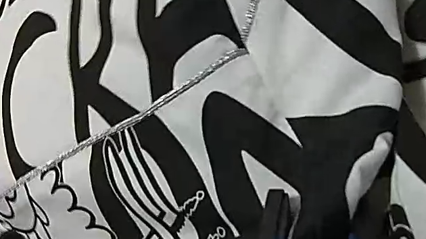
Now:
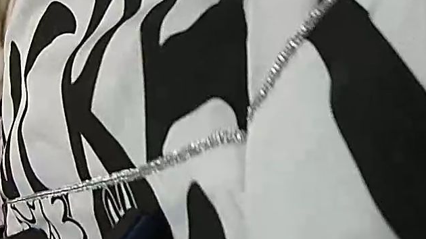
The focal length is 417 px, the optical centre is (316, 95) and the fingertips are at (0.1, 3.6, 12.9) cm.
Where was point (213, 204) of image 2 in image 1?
[236, 98]
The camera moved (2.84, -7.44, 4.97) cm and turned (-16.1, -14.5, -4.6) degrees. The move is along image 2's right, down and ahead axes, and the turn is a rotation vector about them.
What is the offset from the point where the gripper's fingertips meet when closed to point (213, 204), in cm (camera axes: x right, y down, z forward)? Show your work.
Same point in image 1: (236, 98)
Lens distortion: small
Without the rotation = (236, 98) rotated by (16.1, 14.5, 4.6) degrees = (347, -24)
Disparity in y = -24 - 204 = -228 px
Pixels from centre = -24 - 95 = -119 px
Depth = (focal length * move down - pixels from centre * move ahead) / disparity = (417 * (-7.44) - (-119) * 4.97) / (-228) = (-3102.48 - (-591.43)) / (-228) = -2511.05 / (-228) = 11.0 cm
Right of the camera = (x - centre x) * depth / focal length = (213 - 316) * 11.0 / 417 = -2.7 cm
Down from the camera = (y - centre y) * depth / focal length = (204 - 95) * 11.0 / 417 = 2.9 cm
Offset = (right, down, depth) - fingertips = (-2.7, 2.9, 11.0) - (0.1, 3.6, 12.9) = (-2.8, -0.7, -1.9) cm
If I closed now, would that point be between the fingertips? maybe
